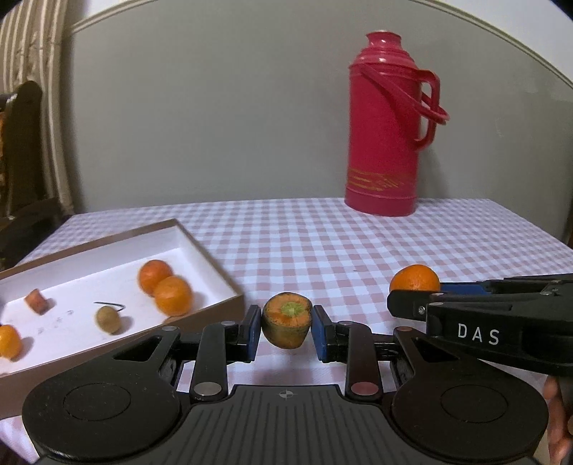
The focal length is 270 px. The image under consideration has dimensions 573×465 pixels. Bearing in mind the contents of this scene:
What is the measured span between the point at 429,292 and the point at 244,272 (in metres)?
0.214

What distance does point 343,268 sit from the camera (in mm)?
319

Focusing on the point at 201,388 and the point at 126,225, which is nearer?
the point at 201,388

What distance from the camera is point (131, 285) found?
27.7cm

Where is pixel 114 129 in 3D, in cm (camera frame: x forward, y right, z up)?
(50.6, -41.7, 28.4)

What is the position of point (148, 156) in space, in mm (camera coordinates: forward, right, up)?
(543, -322, 212)

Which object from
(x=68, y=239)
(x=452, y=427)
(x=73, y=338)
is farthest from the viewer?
(x=68, y=239)

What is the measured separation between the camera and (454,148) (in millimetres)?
555

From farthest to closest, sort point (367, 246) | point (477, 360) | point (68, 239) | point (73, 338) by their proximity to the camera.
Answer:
point (68, 239) > point (367, 246) > point (73, 338) > point (477, 360)

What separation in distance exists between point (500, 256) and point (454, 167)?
349mm

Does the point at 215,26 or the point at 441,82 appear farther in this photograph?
the point at 441,82

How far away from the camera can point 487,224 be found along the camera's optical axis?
1.448 feet

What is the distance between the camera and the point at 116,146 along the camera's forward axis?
52.4cm

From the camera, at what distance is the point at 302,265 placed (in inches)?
12.85

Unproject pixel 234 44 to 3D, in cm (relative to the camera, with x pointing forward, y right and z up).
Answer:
(44.8, -11.3, 43.7)

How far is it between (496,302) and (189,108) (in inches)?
24.09

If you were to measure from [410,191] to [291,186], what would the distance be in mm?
261

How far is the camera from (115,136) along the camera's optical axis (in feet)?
1.683

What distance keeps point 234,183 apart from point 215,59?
0.961 feet

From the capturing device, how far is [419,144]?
0.414 metres

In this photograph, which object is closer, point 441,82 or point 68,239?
point 68,239

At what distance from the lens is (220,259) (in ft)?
1.118

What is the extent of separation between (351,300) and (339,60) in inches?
20.06
